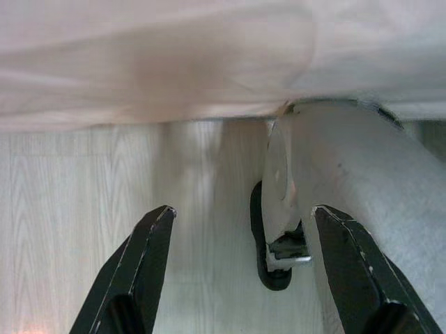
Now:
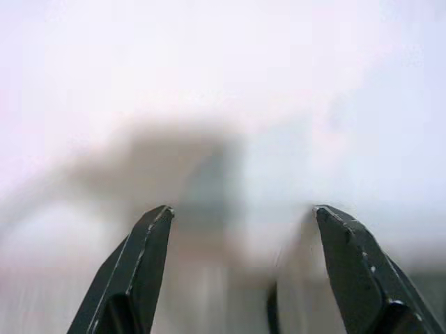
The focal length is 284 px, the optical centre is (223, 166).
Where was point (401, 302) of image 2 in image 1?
on the gripper
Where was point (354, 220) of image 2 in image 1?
on the gripper
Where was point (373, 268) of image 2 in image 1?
on the gripper
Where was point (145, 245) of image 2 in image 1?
on the gripper
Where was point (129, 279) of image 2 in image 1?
on the gripper
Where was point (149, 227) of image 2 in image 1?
on the gripper
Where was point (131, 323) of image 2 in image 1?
on the gripper
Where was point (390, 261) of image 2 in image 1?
on the gripper
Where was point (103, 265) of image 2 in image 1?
on the gripper
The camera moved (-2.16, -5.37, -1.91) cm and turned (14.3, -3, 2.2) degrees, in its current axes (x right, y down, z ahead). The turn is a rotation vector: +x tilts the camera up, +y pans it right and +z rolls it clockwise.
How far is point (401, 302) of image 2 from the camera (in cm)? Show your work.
Match in image 1: it moves with the camera, so can't triangulate
Estimated depth ~ 6.5 cm
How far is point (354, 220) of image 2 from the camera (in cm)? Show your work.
Match in image 1: it moves with the camera, so can't triangulate
Estimated depth ~ 9.3 cm
